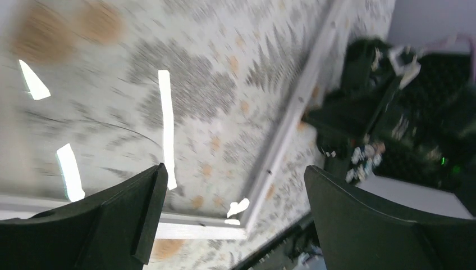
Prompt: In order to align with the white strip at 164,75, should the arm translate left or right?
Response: Left

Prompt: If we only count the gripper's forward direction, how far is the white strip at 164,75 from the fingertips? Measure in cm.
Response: ~10.9 cm

